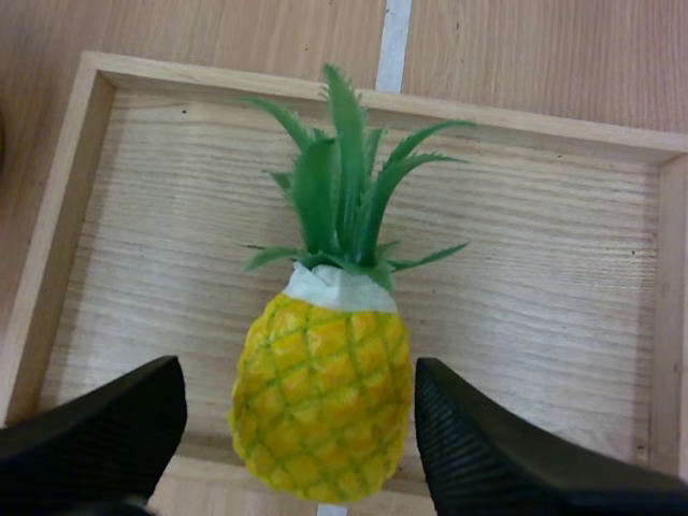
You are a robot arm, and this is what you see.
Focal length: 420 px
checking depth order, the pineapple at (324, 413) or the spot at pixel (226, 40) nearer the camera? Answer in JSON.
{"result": "pineapple at (324, 413)"}
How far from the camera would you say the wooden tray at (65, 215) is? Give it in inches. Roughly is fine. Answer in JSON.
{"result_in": 7}
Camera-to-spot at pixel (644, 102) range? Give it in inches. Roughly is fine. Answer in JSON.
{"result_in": 8}
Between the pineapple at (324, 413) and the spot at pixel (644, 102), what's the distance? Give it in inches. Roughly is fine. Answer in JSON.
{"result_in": 8}
